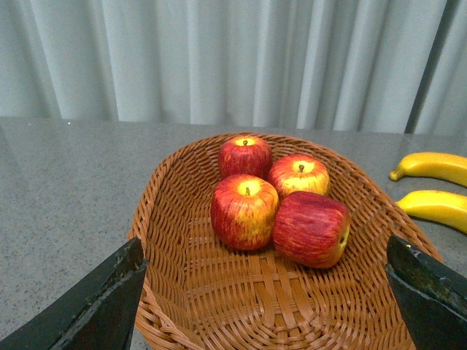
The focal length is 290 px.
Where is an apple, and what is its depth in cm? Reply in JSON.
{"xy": [311, 225], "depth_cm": 24.2}
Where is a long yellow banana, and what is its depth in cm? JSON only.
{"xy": [441, 207], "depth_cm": 34.8}
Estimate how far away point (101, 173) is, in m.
0.447
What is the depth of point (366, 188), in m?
0.310
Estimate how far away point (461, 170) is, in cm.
43.7
